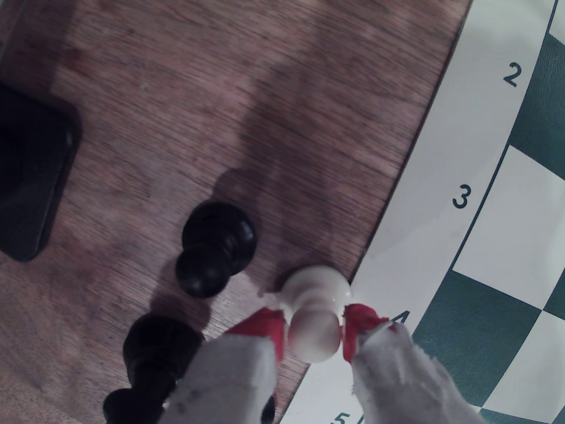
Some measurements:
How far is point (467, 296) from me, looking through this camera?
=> 125 mm
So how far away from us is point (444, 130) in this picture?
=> 115 mm
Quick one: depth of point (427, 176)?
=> 118 mm
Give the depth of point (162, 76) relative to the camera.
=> 114 mm
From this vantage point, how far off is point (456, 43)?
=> 110 mm
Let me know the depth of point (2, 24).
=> 112 mm
